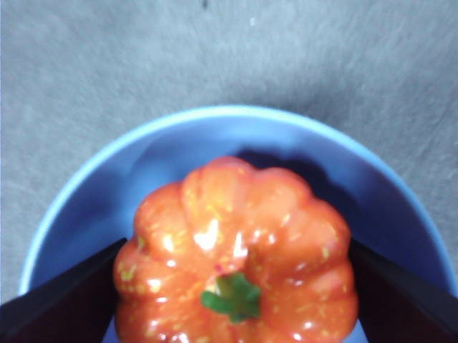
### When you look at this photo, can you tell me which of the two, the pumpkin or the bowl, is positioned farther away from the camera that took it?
the bowl

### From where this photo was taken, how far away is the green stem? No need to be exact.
9 cm

